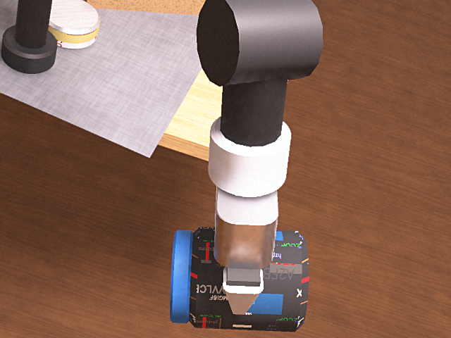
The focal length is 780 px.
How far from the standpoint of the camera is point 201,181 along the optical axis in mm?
1929

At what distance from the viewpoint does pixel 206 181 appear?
1.93 metres

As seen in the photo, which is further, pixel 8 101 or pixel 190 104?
pixel 8 101

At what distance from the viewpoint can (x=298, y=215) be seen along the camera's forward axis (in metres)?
1.94

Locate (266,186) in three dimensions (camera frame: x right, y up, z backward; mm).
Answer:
(28, -12, -538)

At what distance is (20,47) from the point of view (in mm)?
1044

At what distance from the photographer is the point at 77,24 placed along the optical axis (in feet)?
3.64

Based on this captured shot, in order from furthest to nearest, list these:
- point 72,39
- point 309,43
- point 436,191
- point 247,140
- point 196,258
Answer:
point 436,191 > point 72,39 > point 196,258 > point 247,140 > point 309,43

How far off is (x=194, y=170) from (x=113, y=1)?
2.603 feet

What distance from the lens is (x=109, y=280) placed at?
1.66m

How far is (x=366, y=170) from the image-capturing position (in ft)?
6.98

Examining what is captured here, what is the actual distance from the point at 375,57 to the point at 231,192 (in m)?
2.07

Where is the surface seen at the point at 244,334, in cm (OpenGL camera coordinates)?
(4.1, -35.4, -166.2)

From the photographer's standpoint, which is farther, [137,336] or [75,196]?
[75,196]

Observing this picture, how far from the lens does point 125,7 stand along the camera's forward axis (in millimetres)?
1218

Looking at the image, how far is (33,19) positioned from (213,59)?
0.59 metres

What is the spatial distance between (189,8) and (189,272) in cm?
74.3
